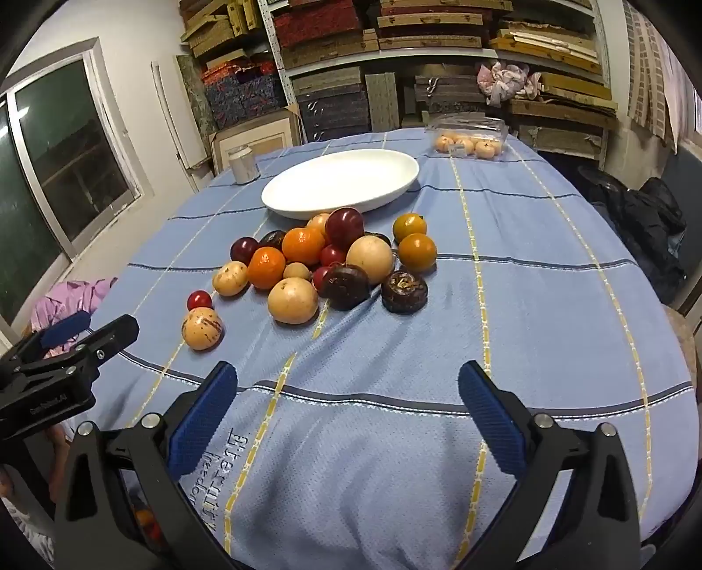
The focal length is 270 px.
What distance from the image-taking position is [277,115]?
129.8 cm

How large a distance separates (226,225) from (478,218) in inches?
16.23

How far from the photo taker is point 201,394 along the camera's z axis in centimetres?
7.9

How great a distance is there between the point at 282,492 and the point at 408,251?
0.751 ft

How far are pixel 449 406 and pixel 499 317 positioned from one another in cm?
9.4

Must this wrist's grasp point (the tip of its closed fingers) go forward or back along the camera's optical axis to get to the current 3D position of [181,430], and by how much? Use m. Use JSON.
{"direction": "back", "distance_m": 0.067}

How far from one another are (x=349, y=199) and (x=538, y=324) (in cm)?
31.0

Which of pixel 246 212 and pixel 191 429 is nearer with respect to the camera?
pixel 191 429

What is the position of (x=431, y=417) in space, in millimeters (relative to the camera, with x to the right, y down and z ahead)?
(58, 88, 163)

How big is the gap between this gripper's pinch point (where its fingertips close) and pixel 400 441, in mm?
78

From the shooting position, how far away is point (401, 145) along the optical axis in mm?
580

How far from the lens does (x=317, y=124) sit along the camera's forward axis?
1.36 metres

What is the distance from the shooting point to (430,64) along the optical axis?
1.00 m

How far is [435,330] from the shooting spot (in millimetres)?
215

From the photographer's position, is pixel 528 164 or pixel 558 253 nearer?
pixel 558 253

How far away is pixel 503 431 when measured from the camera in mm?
67

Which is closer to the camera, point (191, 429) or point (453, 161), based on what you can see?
point (191, 429)

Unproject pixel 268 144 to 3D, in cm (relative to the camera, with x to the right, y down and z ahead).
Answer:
(-46.1, -84.5, 137.8)

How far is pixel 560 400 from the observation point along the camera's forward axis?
0.14 metres

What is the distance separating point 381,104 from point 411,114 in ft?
0.77

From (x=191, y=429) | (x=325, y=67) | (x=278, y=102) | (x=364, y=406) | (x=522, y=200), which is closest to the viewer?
(x=191, y=429)

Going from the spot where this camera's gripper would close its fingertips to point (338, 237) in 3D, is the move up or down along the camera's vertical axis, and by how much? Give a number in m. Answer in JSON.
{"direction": "up", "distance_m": 0.087}

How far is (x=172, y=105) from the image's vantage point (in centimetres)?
110.7

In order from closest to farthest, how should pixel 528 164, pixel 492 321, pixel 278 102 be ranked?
pixel 492 321 < pixel 528 164 < pixel 278 102

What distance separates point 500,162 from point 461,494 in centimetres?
55.5

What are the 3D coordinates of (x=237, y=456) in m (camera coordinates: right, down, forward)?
(-0.082, 0.126, 0.161)

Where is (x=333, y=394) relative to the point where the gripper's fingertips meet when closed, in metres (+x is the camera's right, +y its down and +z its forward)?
(-0.011, 0.043, 0.063)
